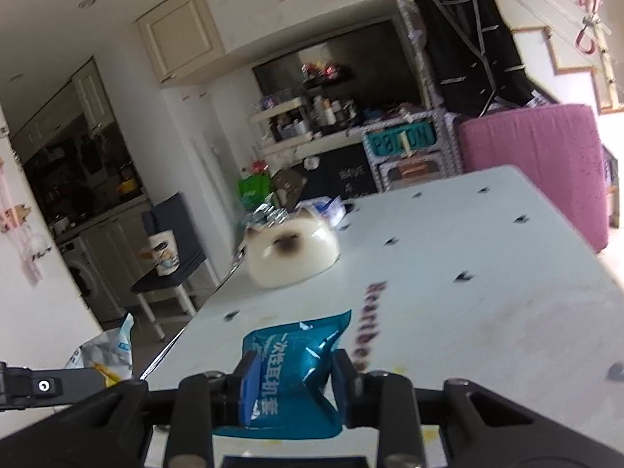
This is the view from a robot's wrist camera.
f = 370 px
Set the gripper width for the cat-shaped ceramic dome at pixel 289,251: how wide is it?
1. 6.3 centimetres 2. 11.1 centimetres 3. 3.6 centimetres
2
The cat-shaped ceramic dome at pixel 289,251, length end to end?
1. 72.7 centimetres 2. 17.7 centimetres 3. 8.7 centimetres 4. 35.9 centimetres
2
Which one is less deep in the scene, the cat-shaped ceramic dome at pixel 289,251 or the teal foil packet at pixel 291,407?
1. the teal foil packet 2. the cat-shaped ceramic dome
1
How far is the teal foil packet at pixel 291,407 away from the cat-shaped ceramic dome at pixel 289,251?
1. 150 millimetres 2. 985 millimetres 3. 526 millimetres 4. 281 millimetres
3
